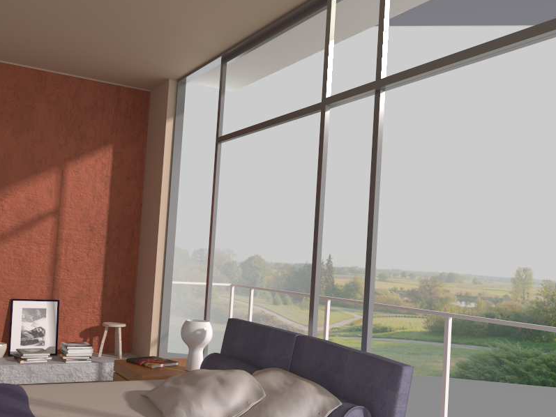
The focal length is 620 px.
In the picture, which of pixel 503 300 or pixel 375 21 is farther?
pixel 503 300

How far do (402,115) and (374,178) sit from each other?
65.6 ft

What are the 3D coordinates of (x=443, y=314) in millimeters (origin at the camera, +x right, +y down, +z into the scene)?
(1069, 684, 4003)

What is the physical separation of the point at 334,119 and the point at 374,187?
20.0m

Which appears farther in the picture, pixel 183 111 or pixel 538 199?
pixel 538 199

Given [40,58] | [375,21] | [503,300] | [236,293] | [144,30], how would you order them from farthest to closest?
[236,293]
[503,300]
[40,58]
[144,30]
[375,21]

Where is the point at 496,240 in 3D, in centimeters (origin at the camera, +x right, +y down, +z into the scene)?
(771, 113, 2199)

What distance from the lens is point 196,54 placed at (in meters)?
5.60

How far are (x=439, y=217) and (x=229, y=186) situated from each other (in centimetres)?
785

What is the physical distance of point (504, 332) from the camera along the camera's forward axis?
21.7 m

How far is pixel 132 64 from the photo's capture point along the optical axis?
599cm

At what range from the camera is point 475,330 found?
21800mm

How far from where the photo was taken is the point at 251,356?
3.64 metres

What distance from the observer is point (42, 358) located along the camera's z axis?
5.70 metres

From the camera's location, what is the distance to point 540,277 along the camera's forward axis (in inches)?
853

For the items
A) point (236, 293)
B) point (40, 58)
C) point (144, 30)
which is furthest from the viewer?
point (236, 293)

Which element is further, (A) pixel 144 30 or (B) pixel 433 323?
(B) pixel 433 323

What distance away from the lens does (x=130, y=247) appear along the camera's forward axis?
6.68 m

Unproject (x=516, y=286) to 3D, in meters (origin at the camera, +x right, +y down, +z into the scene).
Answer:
(8.35, 2.73, 21.75)

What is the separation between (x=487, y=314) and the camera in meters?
21.8

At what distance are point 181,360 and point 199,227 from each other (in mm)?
19270

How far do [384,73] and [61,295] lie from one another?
13.9 feet

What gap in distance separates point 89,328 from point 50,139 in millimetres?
1997
